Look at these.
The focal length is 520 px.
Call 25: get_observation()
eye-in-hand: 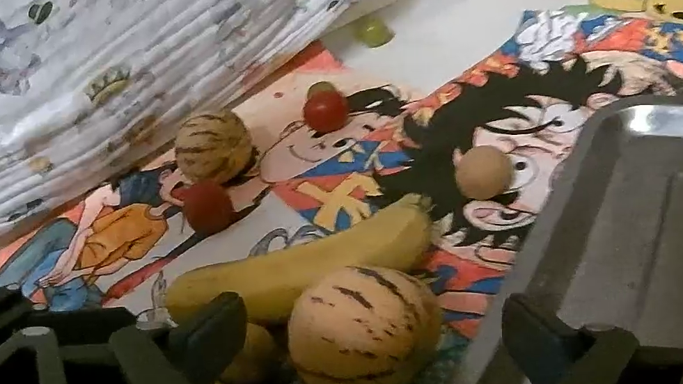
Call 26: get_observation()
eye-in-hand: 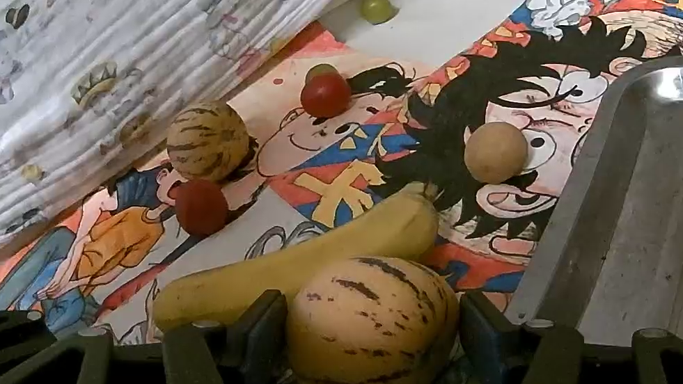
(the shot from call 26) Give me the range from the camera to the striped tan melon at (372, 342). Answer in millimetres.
115 mm
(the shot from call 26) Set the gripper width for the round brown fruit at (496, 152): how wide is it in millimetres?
29 mm
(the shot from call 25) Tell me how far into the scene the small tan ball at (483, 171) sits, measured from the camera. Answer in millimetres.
249 mm
